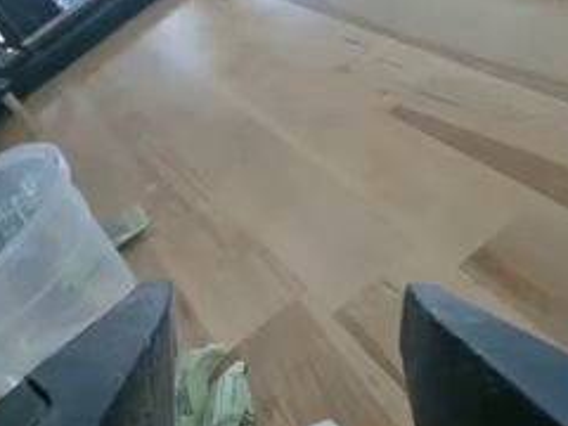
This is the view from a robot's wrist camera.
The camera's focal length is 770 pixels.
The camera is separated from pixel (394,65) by 422 millimetres.
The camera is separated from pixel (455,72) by 389 millimetres.
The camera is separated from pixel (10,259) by 278 millimetres.
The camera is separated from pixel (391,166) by 357 millimetres.
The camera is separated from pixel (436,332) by 93 millimetres.
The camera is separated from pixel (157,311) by 95 millimetres.
